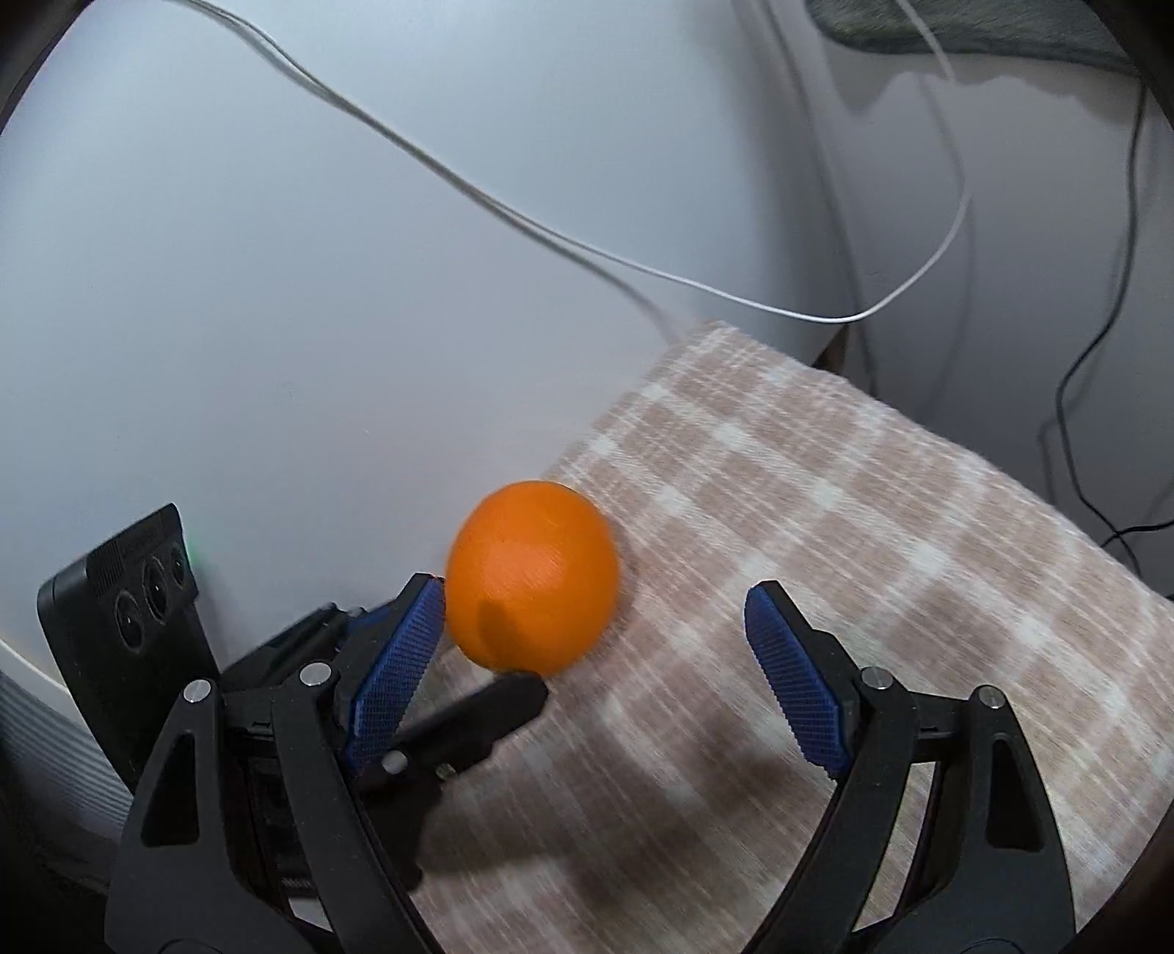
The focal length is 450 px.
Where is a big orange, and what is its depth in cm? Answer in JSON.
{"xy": [532, 581], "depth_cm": 13.9}
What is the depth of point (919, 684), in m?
0.10
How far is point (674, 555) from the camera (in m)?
0.17
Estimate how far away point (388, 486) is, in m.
0.20
